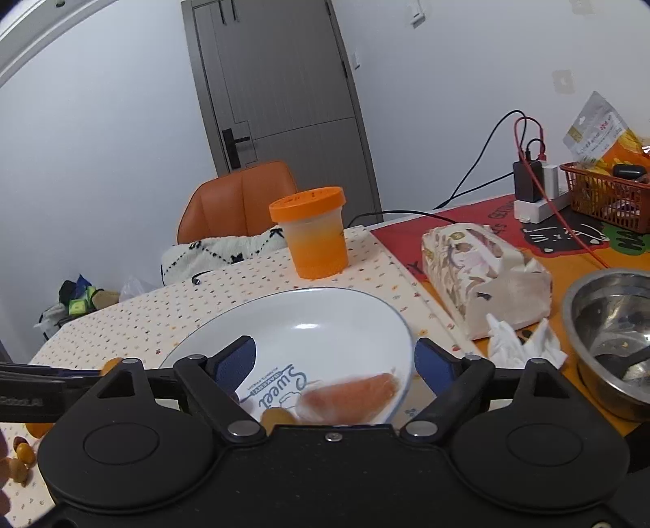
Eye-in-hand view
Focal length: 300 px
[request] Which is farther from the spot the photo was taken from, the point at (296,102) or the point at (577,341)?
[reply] The point at (296,102)
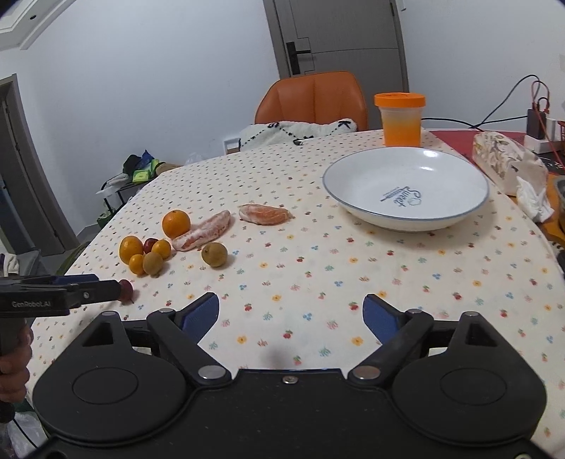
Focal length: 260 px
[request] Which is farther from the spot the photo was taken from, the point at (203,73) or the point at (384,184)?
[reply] The point at (203,73)
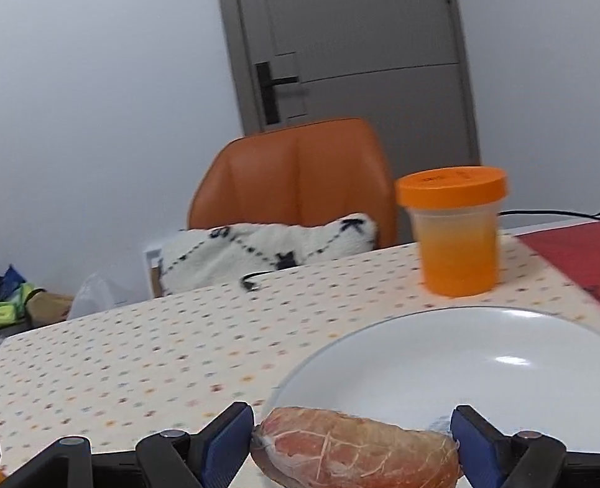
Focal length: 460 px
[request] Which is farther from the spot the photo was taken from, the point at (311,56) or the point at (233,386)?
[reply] The point at (311,56)
